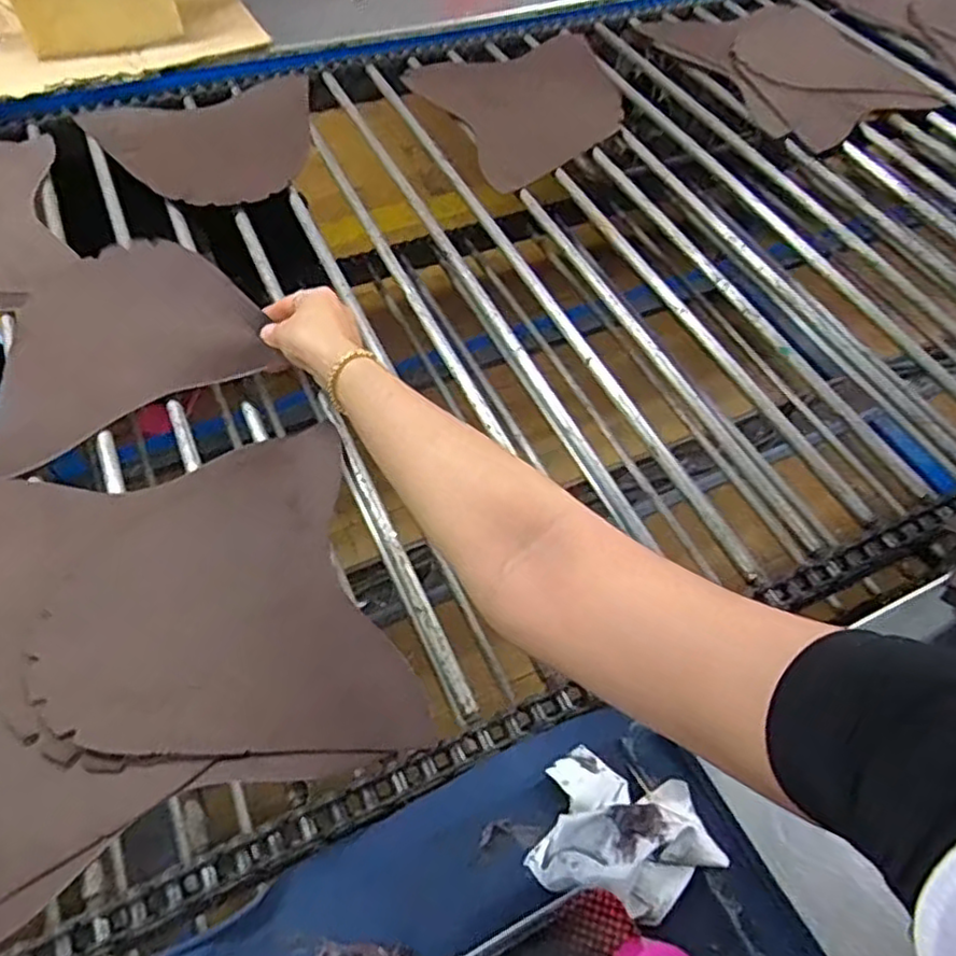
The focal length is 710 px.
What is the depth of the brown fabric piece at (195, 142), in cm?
78.5
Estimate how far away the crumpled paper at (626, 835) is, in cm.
37.8
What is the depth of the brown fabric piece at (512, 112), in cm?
87.4
